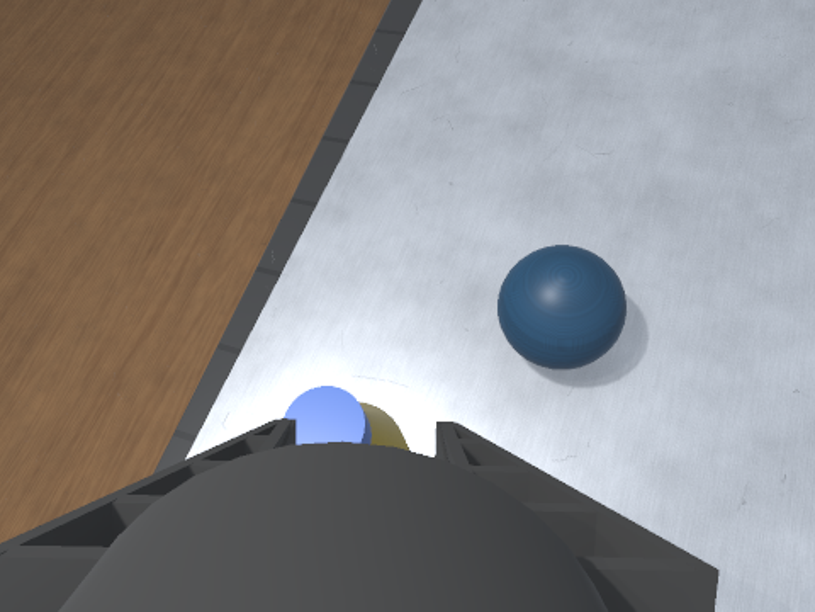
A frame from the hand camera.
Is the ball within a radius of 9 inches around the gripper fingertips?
yes
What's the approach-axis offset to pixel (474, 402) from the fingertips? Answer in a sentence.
The forward distance from the fingertips along the gripper's axis to pixel (474, 402) is 7.4 inches.
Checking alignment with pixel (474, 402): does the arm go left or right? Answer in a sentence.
In the photo, pixel (474, 402) is found to the right of the gripper.
